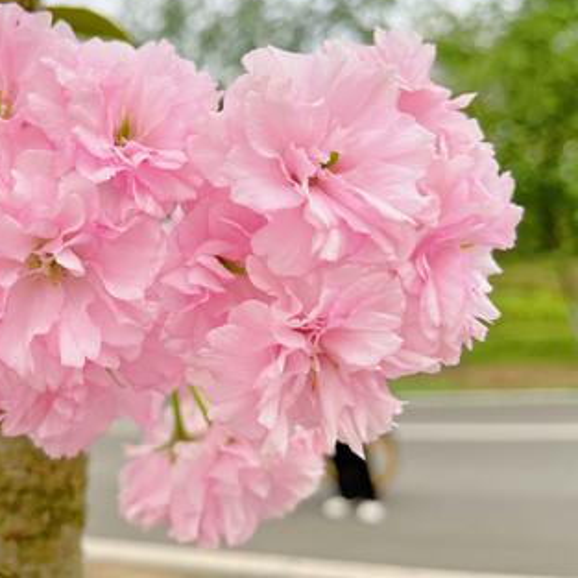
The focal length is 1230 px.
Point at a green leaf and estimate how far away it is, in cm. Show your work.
Position in the image: (89, 23)
Endpoints: (47, 8), (130, 39)
Apparent size = sqrt((130 - 47)^2 + (39 - 8)^2) = 89 px
Real size: about 2.7 cm
Distance = focal length * real size / apparent size = 1230 * 2.7 / 89 = 37.3 cm
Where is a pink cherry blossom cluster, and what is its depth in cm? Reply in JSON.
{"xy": [161, 255], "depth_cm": 24.4}
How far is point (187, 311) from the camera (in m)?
0.251
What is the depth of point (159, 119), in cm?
25.3
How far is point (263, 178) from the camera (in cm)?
23.8
